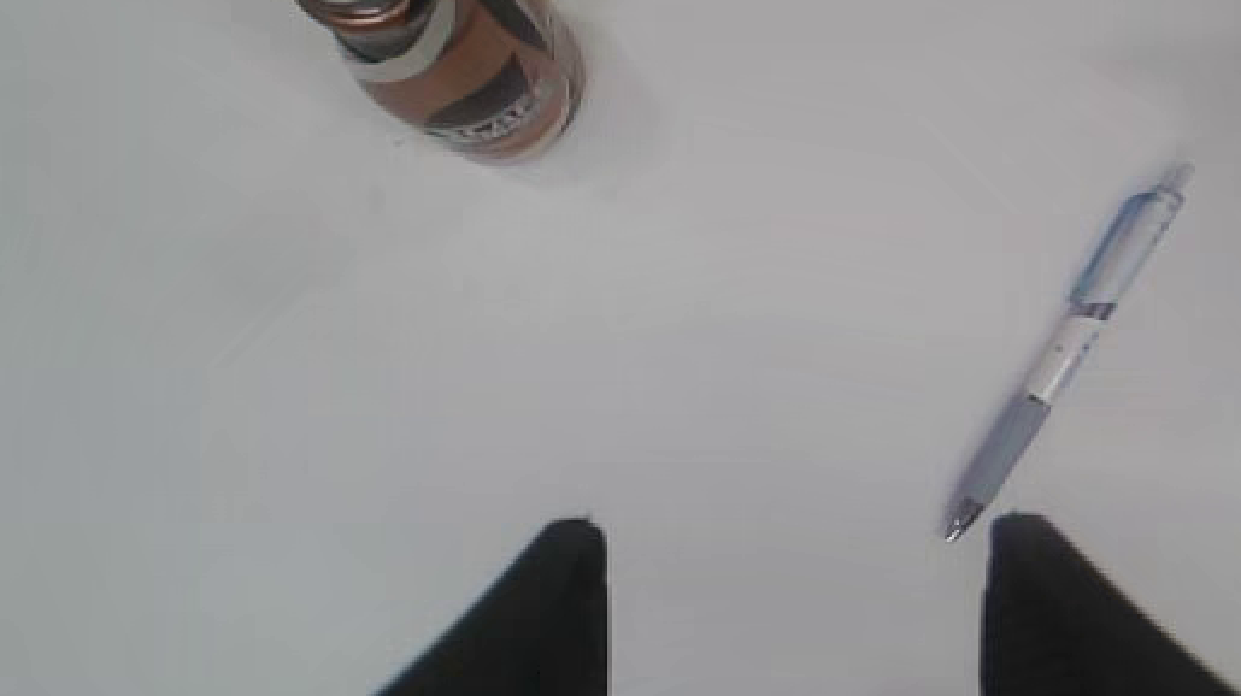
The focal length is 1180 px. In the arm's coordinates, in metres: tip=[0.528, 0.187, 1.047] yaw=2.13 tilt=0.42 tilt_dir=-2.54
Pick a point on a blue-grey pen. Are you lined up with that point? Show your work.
Blue-grey pen: pixel (1143, 220)
Spot straight below the gripper: (797, 431)
Gap right in the picture ≈ 0.115 m
Gap up in the picture ≈ 0.072 m
Picture right, in the arm's axes = (cos(yaw), sin(yaw)) = (cos(2.13), sin(2.13)) = (-0.531, 0.848)
Picture up, in the arm's axes = (-sin(yaw), cos(yaw)) = (-0.848, -0.531)
Move = gap right × picture right + gap up × picture up = 0.115 × (-0.531, 0.848) + 0.072 × (-0.848, -0.531) = (-0.122, 0.059) m
Goal = tip + move = (0.528, 0.187) + (-0.122, 0.059) = (0.406, 0.246) m
Length of the move = √((-0.122)² + 0.059²) = 0.136 m
Lined up (within 0.02 m)? 0.136 ≥ 0.02, so no
